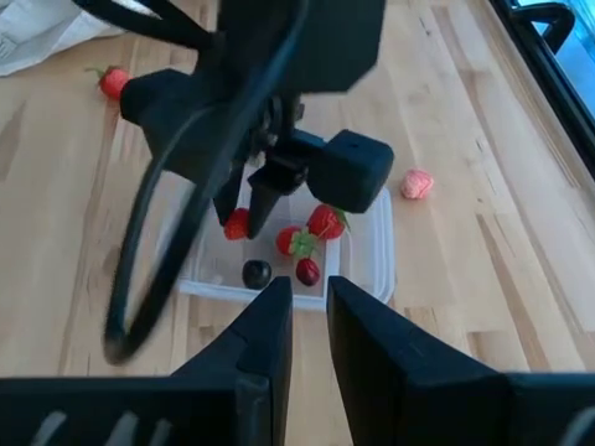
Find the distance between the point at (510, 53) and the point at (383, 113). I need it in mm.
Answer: 220 millimetres.
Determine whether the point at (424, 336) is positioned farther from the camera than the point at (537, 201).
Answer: No.
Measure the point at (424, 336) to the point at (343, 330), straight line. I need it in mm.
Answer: 20 millimetres.
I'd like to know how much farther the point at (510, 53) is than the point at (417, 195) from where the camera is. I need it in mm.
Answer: 151 millimetres.
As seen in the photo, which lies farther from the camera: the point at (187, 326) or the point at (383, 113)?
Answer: The point at (383, 113).
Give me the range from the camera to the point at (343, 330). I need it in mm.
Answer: 87 millimetres.
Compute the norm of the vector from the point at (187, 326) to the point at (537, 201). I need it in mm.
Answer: 353 millimetres.
